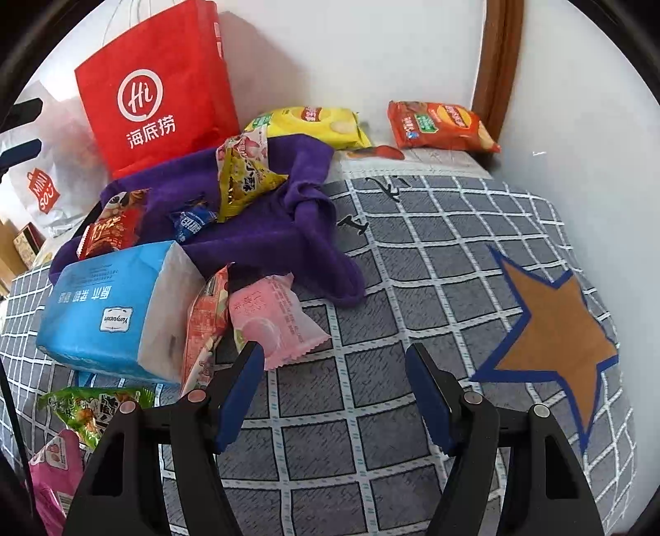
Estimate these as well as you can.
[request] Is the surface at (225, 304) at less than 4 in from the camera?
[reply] no
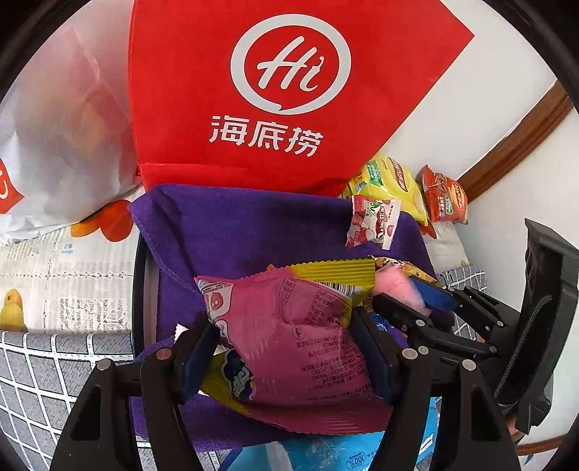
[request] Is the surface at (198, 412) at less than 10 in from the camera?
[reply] yes
